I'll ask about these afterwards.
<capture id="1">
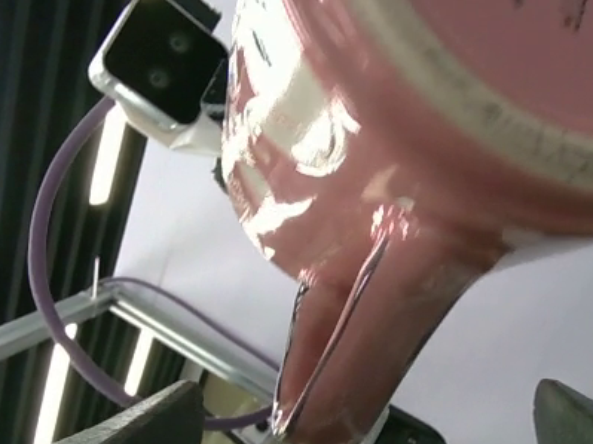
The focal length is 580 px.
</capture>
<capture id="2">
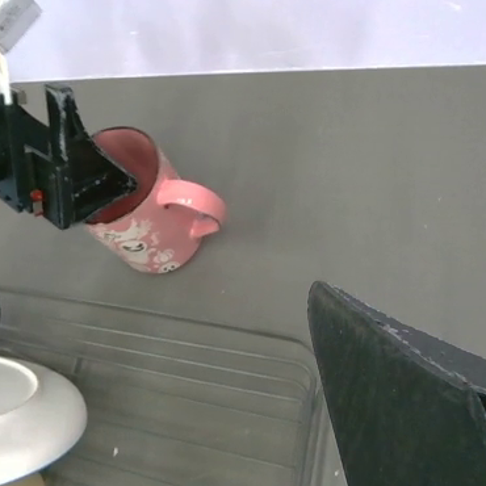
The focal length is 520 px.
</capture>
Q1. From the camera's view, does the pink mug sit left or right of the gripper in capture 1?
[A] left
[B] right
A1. [B] right

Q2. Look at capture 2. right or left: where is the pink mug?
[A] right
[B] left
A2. [B] left

